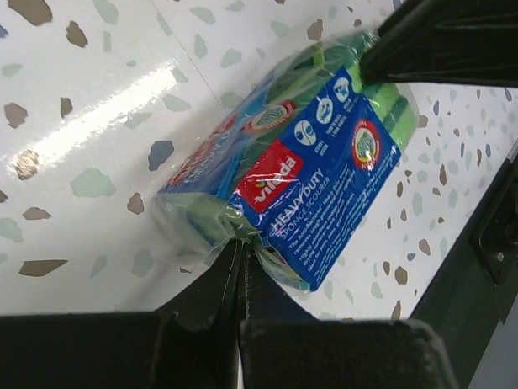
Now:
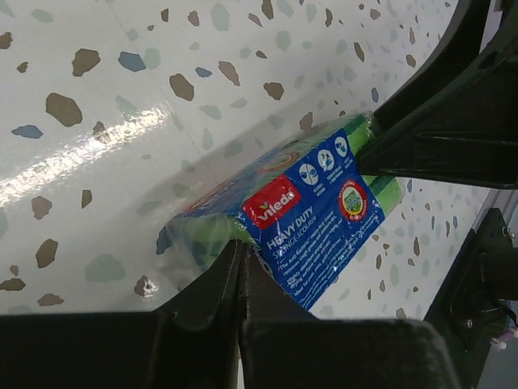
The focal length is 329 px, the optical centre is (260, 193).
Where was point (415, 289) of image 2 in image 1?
[441, 220]
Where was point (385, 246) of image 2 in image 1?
[407, 172]
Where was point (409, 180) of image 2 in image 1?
[435, 100]
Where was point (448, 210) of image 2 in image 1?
[480, 137]
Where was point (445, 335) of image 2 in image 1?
[472, 268]
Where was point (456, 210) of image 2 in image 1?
[489, 138]
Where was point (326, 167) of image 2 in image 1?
moved
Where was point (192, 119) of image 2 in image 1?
[182, 23]
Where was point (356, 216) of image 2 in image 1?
moved
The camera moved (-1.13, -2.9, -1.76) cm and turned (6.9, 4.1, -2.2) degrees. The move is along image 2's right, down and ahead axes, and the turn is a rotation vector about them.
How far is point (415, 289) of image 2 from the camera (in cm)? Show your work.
In image 1: (441, 220)
Lens distortion: small
With the camera's turn undone = (441, 220) rotated by (-6.9, -4.1, 2.2) degrees = (412, 265)
Disparity in y = 265 - 289 = -24 px
Pixels from centre = 265 - 193 = 72 px
Depth = (focal length · move down - pixels from centre · move ahead) / disparity = (329 · (-2.9) - 72 · (-1.76)) / (-24) = (-954.1 - (-126.72)) / (-24) = -827.38 / (-24) = 34.5 cm
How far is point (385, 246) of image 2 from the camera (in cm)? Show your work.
In image 1: (407, 172)
Lens distortion: small
With the camera's turn undone = (407, 172) rotated by (-6.9, -4.1, 2.2) degrees = (380, 217)
Disparity in y = 217 - 246 = -29 px
Pixels from centre = 217 - 193 = 24 px
Depth = (focal length · move down - pixels from centre · move ahead) / disparity = (329 · (-2.9) - 24 · (-1.76)) / (-29) = (-954.1 - (-42.24)) / (-29) = -911.86 / (-29) = 31.4 cm
